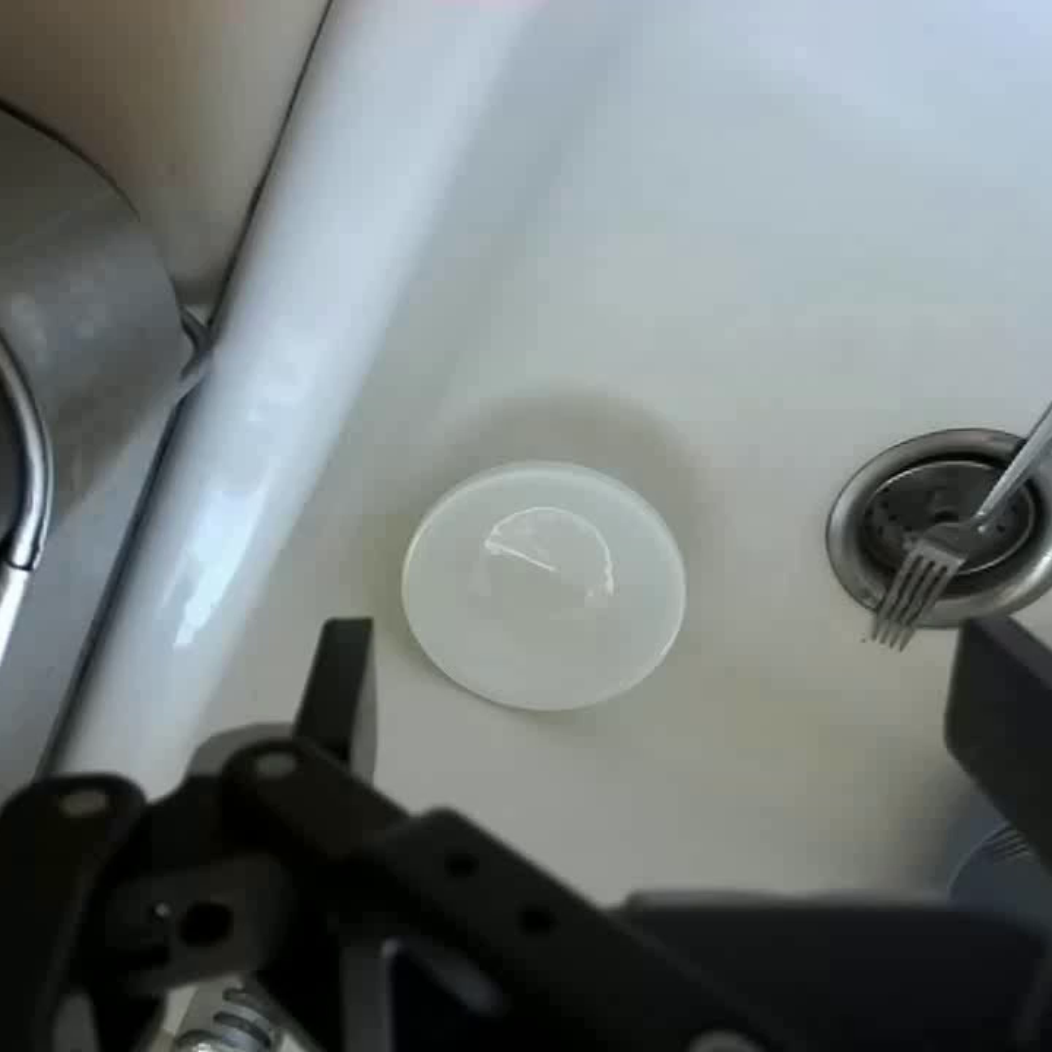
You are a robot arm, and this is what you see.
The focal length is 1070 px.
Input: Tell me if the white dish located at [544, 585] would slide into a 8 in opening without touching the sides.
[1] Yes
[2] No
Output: [1]
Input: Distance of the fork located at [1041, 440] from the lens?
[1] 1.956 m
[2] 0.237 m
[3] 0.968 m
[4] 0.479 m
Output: [4]
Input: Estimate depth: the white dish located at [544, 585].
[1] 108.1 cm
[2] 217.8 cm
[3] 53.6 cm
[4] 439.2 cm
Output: [3]
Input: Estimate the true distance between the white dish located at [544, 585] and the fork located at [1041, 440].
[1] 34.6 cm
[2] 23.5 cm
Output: [2]
